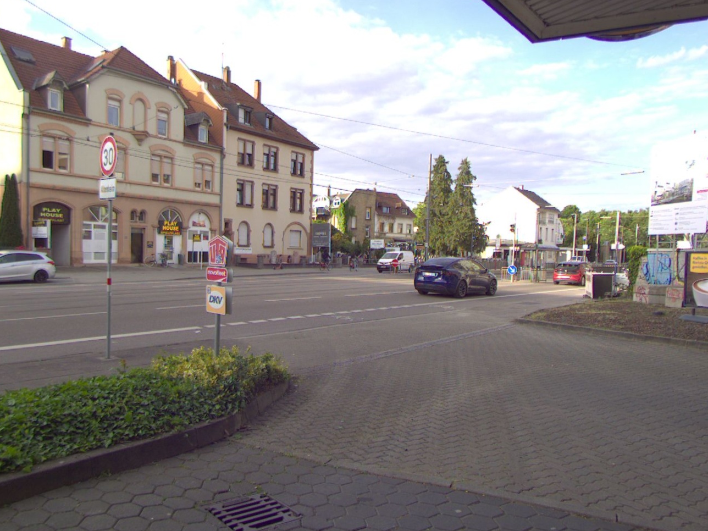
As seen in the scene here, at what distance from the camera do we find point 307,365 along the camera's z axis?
8.13m

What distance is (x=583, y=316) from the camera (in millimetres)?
13341

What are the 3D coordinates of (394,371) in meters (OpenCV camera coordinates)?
(0.57, 1.49, 8.00)

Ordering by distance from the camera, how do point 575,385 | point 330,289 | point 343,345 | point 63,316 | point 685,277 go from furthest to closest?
point 330,289 > point 685,277 > point 63,316 > point 343,345 > point 575,385

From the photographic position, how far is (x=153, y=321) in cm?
1221

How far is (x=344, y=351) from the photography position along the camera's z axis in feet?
31.4

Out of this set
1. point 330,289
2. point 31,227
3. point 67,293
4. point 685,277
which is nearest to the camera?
point 685,277

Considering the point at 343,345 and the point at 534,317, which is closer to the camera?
the point at 343,345

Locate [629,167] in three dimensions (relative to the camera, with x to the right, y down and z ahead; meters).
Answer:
(22.69, -7.84, 48.45)

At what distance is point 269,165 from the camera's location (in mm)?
48950

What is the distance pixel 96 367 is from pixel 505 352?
21.4ft

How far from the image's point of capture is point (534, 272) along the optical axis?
128 feet

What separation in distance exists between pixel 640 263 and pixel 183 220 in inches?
1194

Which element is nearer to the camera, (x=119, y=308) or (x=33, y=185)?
(x=119, y=308)

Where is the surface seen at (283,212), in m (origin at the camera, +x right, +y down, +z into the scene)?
(-6.69, -4.82, 50.62)

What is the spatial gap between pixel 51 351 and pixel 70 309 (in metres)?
5.02

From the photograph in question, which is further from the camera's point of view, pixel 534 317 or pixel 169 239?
pixel 169 239

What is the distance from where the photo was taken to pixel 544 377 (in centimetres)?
758

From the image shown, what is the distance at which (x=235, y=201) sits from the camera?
45214 mm

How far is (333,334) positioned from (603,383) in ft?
18.0

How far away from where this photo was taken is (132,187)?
36789mm

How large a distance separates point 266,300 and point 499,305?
770 centimetres

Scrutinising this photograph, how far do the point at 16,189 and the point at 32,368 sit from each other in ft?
94.6
